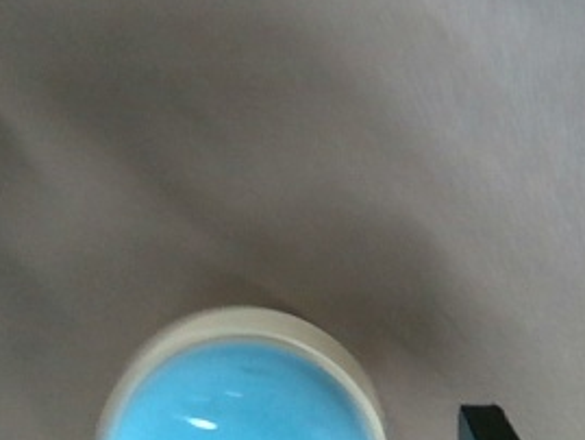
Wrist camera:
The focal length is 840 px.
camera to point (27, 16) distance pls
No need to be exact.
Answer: 7 inches
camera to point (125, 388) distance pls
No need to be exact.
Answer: 7 inches
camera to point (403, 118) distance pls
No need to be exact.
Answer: 7 inches
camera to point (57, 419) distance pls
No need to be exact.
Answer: 8 inches
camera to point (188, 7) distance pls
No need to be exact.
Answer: 7 inches
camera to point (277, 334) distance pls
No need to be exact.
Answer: 7 inches
